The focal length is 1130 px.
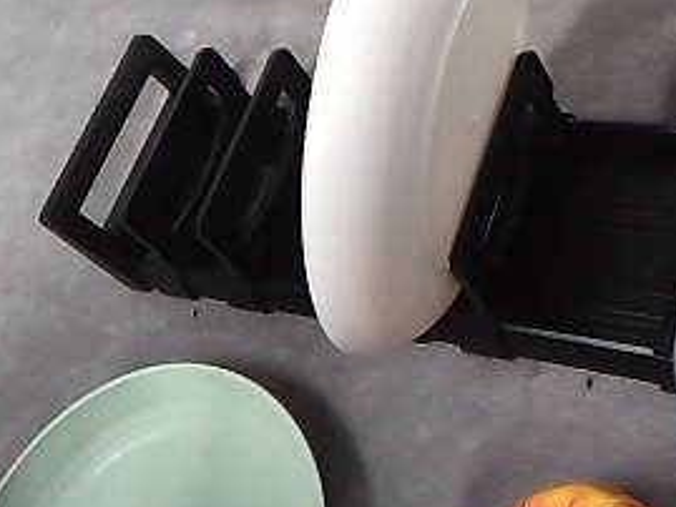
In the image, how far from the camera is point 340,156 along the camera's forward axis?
0.36 meters

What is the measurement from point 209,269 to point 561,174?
18.1 cm

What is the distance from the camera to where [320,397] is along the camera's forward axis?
54.0 cm

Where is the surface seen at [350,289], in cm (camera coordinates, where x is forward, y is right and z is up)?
(38.7, 0.4, -1.2)

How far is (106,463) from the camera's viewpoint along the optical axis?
574 millimetres

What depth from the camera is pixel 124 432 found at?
56.9cm

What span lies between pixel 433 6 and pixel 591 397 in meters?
0.19

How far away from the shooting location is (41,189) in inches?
28.08

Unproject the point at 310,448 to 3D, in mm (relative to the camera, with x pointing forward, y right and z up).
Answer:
(528, -13, -88)

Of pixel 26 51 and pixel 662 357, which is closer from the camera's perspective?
pixel 662 357

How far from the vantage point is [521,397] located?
491 mm

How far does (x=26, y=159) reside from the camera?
735 millimetres

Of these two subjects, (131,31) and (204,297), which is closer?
(204,297)

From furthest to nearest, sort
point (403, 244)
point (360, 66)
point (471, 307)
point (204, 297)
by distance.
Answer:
1. point (204, 297)
2. point (471, 307)
3. point (403, 244)
4. point (360, 66)

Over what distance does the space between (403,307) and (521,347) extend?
9.2 cm

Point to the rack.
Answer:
(219,171)

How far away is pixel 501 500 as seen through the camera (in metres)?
0.47

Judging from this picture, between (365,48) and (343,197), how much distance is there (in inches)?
1.89
